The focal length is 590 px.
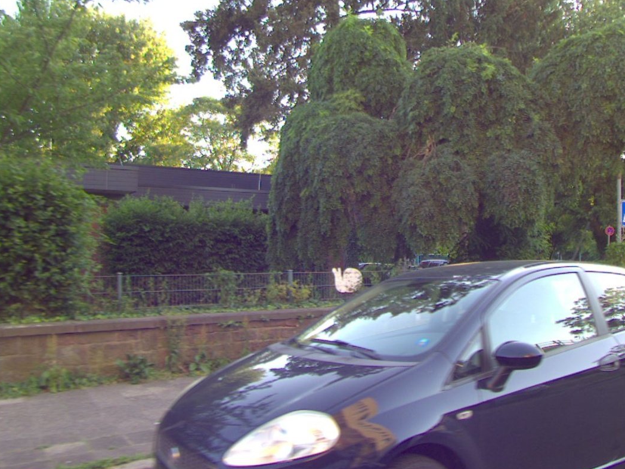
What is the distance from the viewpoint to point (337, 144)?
11.2m

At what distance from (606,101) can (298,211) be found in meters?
5.97

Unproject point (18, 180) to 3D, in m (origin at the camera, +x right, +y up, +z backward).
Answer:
(-3.44, 0.61, -6.88)

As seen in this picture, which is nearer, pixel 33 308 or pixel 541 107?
pixel 33 308

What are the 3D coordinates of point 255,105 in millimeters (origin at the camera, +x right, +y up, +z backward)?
(-1605, 3472, -16487)

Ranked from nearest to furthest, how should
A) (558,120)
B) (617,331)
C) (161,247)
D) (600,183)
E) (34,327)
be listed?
1. (617,331)
2. (34,327)
3. (558,120)
4. (161,247)
5. (600,183)

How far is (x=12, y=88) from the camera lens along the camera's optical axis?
877 cm

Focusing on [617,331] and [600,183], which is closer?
[617,331]

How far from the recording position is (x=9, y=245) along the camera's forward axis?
21.7 ft

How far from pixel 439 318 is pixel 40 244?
468cm

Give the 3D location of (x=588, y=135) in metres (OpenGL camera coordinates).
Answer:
(4.91, 1.70, -10.47)

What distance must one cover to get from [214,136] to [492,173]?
3175cm

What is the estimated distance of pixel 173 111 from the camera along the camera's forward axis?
1665 inches

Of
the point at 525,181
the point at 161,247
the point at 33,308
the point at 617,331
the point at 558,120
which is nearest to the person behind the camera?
the point at 617,331

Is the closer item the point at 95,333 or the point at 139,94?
the point at 95,333

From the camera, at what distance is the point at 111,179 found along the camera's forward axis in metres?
16.1

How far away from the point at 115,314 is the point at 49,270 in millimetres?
918

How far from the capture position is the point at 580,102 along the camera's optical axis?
10523mm

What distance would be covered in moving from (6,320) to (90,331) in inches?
37.3

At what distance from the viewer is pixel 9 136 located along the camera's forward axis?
31.5 ft

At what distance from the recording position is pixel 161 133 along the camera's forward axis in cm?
4649

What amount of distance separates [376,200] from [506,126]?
8.74 feet

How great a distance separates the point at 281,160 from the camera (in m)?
12.1
